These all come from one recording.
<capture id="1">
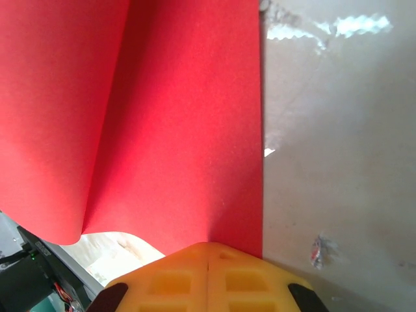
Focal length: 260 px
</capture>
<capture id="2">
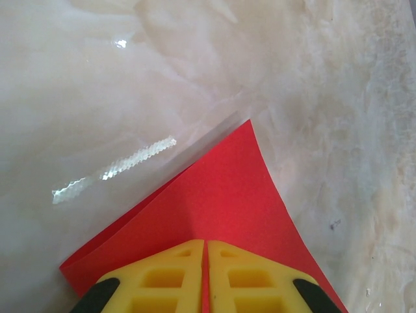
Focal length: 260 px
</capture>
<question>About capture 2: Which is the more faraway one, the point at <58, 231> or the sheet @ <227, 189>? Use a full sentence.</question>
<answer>Of the two, the point at <58, 231> and the sheet @ <227, 189>, the farther is the sheet @ <227, 189>.</answer>
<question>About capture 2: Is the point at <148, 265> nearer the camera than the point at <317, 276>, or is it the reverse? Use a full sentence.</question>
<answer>Comparing how far the point at <148, 265> and the point at <317, 276> are from the camera, the nearer is the point at <148, 265>.</answer>
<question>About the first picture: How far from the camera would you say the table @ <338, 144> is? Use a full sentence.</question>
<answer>From where the picture was taken, the table @ <338, 144> is about 49mm away.</answer>
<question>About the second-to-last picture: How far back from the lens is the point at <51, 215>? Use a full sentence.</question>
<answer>Relative to the camera, the point at <51, 215> sits at a depth of 109mm.</answer>
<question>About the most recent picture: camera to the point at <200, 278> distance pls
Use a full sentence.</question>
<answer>The estimated depth of the point at <200, 278> from the camera is 66mm.</answer>
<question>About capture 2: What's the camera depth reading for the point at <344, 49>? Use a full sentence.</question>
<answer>Relative to the camera, the point at <344, 49> sits at a depth of 219mm.</answer>
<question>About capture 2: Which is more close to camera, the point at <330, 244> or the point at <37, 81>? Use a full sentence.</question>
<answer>For the point at <330, 244> versus the point at <37, 81>, closer to the camera is the point at <37, 81>.</answer>
